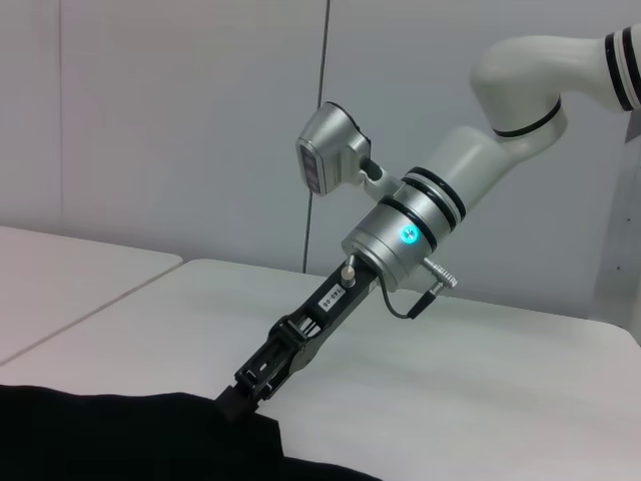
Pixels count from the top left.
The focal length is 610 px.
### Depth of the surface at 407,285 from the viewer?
0.832 m

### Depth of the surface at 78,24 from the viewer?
0.848 m

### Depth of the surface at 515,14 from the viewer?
0.749 m

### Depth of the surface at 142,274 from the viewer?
0.771 m

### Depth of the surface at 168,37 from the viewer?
0.831 m

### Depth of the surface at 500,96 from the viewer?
0.469 m

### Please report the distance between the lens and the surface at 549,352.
0.649 m

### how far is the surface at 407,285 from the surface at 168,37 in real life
0.466 m

